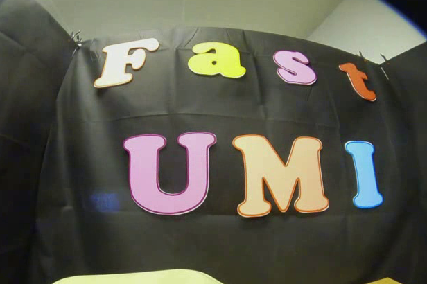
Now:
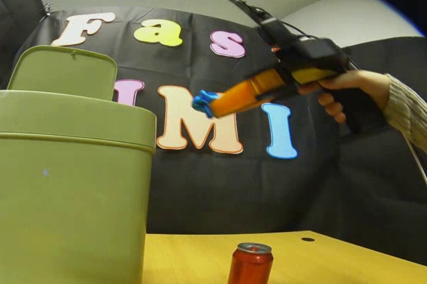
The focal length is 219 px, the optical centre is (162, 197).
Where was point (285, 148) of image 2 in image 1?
[371, 195]
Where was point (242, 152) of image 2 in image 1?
[328, 208]
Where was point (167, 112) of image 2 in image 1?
[246, 171]
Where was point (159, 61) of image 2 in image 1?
[225, 101]
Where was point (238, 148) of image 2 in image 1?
[324, 204]
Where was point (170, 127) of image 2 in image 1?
[251, 190]
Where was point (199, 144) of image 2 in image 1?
[284, 206]
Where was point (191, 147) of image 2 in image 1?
[275, 211]
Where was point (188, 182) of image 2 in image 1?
[273, 249]
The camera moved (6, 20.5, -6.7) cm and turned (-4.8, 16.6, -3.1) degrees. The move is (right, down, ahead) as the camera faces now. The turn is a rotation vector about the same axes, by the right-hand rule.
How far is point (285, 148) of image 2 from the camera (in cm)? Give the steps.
Match in image 1: (371, 195)
Lens distortion: too large to triangulate
Depth: about 78.9 cm
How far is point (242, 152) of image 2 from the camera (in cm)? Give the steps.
Match in image 1: (328, 208)
Lens distortion: too large to triangulate
Depth: about 77.7 cm
